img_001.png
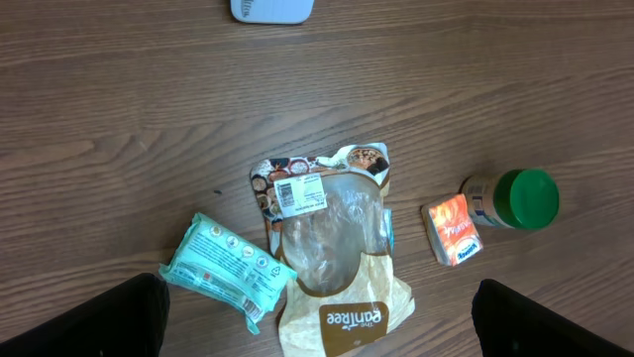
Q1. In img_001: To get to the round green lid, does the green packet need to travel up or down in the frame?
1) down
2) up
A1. 2

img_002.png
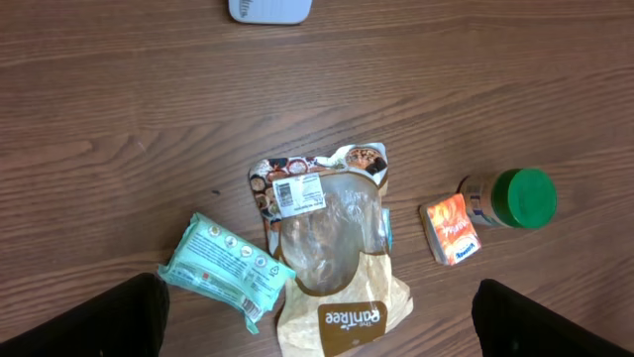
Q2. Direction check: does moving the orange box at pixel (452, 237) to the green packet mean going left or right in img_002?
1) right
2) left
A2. 2

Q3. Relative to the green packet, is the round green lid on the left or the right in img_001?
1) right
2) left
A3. 1

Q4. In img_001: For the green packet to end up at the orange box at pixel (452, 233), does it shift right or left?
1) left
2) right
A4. 2

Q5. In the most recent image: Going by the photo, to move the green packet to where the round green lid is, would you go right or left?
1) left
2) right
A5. 2

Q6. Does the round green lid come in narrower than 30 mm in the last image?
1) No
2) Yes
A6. 1

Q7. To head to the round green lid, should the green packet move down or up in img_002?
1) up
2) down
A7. 1

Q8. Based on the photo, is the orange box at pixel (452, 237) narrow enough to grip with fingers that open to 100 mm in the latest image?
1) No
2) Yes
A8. 2

